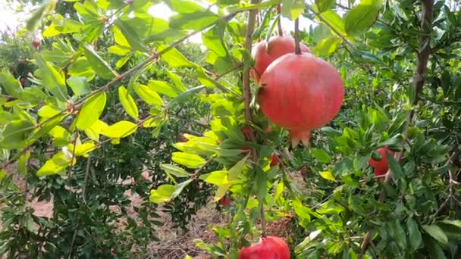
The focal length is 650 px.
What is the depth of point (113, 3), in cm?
70.4
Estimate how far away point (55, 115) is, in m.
0.723
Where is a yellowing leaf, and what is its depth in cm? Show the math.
Location: (91, 110)
Edges: (79, 129), (104, 92)
Apparent size = √((104 - 79)² + (129 - 92)²) = 45 px
Actual size ≈ 5.0 cm
Distance = focal length × actual size / apparent size = 650 × 5.0 / 45 = 72.2 cm
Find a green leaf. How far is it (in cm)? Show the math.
Location: (52, 79)
Edges: (37, 55), (66, 100)
Apparent size = √((66 - 37)² + (100 - 55)²) = 54 px
Actual size ≈ 6.0 cm
Distance = focal length × actual size / apparent size = 650 × 6.0 / 54 = 72.2 cm
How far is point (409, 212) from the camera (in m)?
0.981
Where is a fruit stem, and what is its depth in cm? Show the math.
Location: (296, 37)
Edges: (296, 18), (297, 54)
Apparent size = √((297 - 296)² + (54 - 18)²) = 36 px
Actual size ≈ 3.9 cm
Distance = focal length × actual size / apparent size = 650 × 3.9 / 36 = 70.4 cm
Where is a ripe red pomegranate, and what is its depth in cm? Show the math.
Location: (300, 94)
Edges: (296, 145), (303, 53)
Apparent size = √((303 - 296)² + (145 - 53)²) = 92 px
Actual size ≈ 9.8 cm
Distance = focal length × actual size / apparent size = 650 × 9.8 / 92 = 69.2 cm
